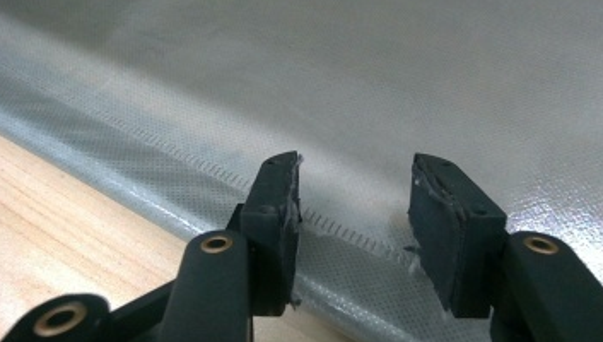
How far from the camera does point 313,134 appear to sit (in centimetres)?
12.2

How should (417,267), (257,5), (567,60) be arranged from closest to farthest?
(417,267) < (567,60) < (257,5)

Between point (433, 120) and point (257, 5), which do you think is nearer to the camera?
point (433, 120)

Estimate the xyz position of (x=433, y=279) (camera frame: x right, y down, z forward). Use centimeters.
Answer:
(2.9, 2.4, 8.1)

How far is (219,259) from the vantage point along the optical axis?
0.065 meters

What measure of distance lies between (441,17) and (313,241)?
125mm

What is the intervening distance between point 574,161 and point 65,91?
0.195 m

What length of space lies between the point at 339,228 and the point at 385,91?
5.8cm

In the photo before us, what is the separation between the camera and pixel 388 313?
3.49 inches

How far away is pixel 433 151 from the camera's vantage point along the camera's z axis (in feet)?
0.371

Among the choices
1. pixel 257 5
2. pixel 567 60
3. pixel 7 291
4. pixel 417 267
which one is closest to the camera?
pixel 417 267

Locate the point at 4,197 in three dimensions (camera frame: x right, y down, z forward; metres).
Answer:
(-0.102, 0.009, 0.133)

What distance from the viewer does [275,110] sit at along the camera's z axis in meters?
0.133

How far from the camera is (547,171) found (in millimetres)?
111

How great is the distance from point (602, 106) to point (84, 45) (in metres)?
0.220

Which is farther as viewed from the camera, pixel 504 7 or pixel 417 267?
pixel 504 7

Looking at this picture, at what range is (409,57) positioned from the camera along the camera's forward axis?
15.0 centimetres

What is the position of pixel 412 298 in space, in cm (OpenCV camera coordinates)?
(2.7, 3.1, 9.1)

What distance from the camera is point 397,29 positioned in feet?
0.532

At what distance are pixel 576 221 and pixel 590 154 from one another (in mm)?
32

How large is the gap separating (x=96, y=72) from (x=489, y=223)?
16.9 cm

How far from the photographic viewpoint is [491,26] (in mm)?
161

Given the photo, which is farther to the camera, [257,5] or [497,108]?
[257,5]
